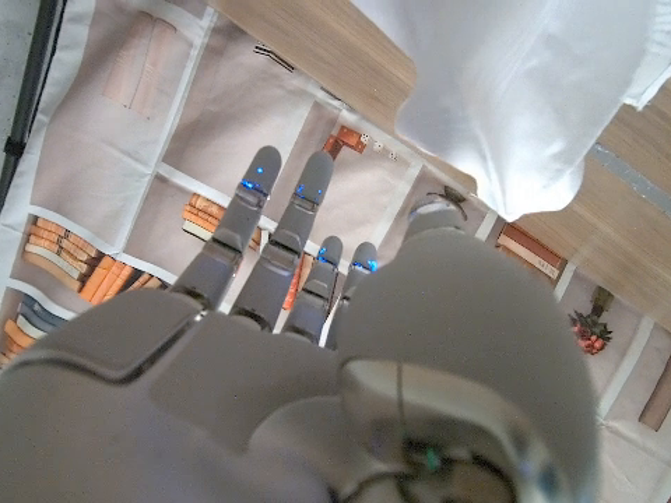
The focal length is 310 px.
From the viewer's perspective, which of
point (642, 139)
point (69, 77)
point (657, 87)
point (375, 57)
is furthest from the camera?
point (69, 77)

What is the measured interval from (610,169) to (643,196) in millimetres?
37

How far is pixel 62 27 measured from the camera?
0.405m

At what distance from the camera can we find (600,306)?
1.863 feet

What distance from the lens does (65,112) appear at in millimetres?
422

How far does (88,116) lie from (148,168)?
10.9 centimetres

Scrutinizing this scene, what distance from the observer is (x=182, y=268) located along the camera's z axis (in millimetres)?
478

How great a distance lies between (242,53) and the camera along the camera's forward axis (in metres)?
0.436

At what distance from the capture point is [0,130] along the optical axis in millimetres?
454

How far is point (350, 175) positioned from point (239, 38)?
238mm

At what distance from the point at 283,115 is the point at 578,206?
1.219 feet

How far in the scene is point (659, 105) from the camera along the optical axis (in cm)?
20.2

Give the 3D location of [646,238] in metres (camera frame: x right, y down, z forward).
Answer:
(0.300, -0.011, 0.343)

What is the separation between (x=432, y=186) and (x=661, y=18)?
0.346 metres

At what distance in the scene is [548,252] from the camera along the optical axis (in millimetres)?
531

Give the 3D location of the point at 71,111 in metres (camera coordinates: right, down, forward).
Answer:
(-0.394, -0.194, 0.423)

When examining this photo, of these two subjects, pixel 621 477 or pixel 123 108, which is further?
pixel 621 477

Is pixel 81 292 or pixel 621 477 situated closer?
pixel 81 292

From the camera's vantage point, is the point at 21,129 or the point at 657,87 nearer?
the point at 657,87

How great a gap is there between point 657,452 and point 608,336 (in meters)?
0.232

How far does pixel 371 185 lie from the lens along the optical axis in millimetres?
486

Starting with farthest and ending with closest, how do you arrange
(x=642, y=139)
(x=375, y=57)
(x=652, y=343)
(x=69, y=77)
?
(x=652, y=343)
(x=69, y=77)
(x=375, y=57)
(x=642, y=139)

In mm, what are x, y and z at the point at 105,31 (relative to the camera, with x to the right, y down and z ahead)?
(-328, -290, 411)
